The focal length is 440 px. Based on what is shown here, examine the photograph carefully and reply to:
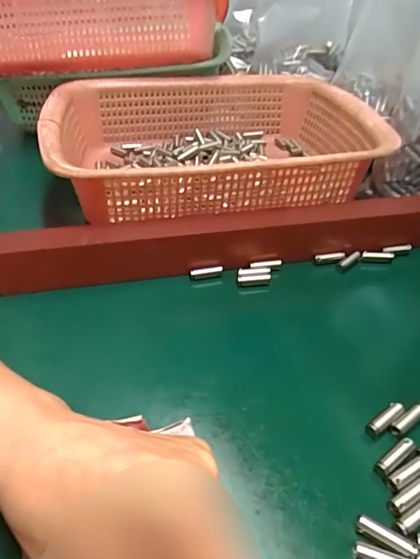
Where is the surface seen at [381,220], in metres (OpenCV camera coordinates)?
(0.135, -0.047, 0.348)

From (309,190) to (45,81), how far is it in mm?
313

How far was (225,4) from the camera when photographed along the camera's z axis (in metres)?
0.502

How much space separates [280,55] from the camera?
0.523 metres

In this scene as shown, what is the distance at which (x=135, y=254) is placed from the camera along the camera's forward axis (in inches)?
12.75

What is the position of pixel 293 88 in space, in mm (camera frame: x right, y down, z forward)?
(95, -218, 503)

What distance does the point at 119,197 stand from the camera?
0.339 metres

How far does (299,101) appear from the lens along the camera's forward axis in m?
0.503

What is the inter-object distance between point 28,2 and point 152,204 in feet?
0.842

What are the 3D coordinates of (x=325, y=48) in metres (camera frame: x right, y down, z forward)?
(0.131, -0.262, 0.500)

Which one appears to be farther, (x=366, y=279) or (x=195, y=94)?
(x=195, y=94)

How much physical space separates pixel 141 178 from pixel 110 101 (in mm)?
204

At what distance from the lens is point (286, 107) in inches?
20.09

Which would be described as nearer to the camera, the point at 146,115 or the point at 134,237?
the point at 134,237

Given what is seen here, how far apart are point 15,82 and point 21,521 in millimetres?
459

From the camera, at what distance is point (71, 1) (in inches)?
17.11

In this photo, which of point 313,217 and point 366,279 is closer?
point 313,217

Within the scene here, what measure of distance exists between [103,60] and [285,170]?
25.1cm

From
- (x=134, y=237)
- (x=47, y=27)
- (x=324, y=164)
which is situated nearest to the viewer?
(x=134, y=237)

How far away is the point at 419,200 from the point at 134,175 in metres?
0.236

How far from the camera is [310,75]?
511 mm

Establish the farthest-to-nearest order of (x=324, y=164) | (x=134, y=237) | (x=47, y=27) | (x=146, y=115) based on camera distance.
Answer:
(x=146, y=115) > (x=47, y=27) > (x=324, y=164) > (x=134, y=237)

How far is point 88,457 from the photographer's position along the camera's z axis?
0.160m
